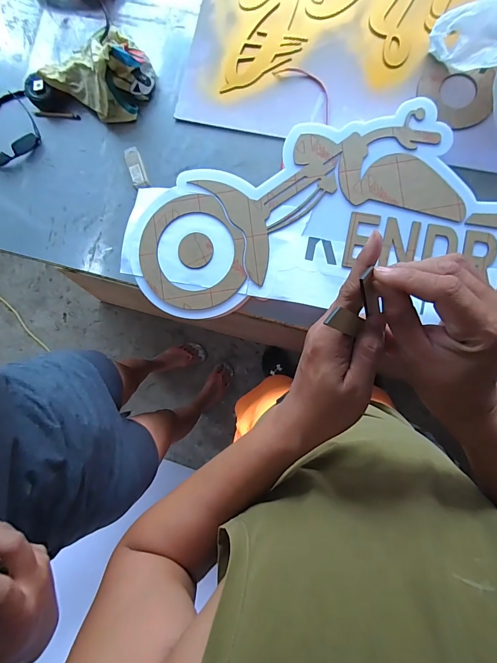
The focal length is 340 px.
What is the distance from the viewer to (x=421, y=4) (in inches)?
29.01

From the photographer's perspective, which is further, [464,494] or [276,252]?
[276,252]

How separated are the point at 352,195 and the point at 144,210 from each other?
0.43 m

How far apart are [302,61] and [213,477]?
869 millimetres

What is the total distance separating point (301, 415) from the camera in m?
0.29

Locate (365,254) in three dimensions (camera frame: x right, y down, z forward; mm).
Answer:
(87, -57, 257)

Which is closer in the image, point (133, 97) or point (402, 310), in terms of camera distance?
point (402, 310)

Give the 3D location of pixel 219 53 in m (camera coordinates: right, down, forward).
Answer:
(-0.066, -0.634, 0.787)

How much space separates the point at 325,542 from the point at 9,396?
0.45 metres

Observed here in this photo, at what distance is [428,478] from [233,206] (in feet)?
1.90

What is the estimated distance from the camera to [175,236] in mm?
717

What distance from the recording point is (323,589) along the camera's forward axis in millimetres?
207

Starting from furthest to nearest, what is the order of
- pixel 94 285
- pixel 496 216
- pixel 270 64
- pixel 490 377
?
pixel 94 285, pixel 270 64, pixel 496 216, pixel 490 377

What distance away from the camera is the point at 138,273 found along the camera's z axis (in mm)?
721

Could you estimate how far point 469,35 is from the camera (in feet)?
2.15

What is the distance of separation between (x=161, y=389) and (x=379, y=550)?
136.0 centimetres

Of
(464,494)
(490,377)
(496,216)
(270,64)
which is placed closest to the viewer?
(490,377)

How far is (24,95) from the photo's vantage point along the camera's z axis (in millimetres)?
845

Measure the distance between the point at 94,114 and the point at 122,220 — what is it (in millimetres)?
275

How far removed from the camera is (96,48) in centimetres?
73.0

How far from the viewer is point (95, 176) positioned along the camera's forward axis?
31.63 inches

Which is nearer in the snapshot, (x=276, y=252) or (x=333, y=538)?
(x=333, y=538)

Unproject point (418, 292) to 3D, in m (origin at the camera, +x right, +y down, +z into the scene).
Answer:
(0.116, -0.027, 0.235)
